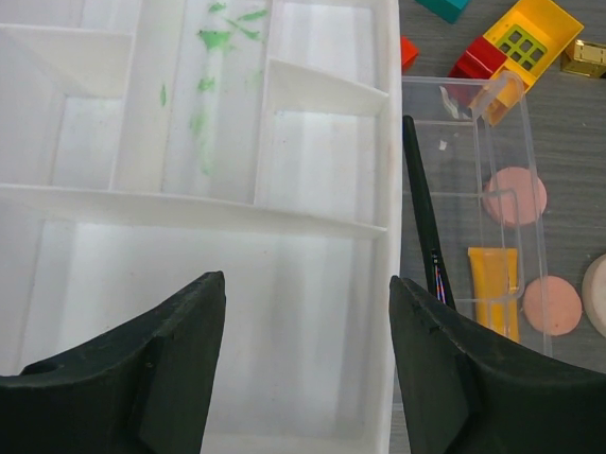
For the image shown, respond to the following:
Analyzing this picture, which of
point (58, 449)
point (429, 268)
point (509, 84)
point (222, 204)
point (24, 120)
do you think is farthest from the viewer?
point (509, 84)

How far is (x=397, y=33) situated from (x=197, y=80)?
9.6 centimetres

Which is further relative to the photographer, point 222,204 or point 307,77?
point 307,77

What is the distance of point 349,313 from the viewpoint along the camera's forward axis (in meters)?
0.200

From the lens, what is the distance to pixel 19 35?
18.9cm

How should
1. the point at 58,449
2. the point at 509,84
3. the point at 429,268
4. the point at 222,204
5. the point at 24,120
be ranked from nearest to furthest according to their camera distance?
the point at 58,449, the point at 222,204, the point at 24,120, the point at 429,268, the point at 509,84

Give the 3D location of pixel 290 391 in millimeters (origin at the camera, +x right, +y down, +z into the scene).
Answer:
(-5, 69, 192)

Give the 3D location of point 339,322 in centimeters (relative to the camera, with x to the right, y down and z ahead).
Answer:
(1.6, 4.2, 19.9)

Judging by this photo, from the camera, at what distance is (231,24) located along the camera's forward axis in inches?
8.95

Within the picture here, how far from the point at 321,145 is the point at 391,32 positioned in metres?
0.060

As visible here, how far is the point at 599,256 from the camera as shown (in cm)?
42.0

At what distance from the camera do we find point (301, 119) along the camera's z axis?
220mm

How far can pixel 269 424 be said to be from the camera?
18.8cm

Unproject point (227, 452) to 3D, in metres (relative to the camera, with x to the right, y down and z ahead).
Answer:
(-0.029, 0.088, 0.179)

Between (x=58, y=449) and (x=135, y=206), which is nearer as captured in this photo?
(x=58, y=449)

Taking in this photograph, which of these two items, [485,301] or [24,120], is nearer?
[24,120]

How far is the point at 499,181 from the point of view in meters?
0.417

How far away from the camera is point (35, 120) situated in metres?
0.201

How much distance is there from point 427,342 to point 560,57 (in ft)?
1.570

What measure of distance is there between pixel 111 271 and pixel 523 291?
0.355m

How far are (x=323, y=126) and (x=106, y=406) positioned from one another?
17.5 cm

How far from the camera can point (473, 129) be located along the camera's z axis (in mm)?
442
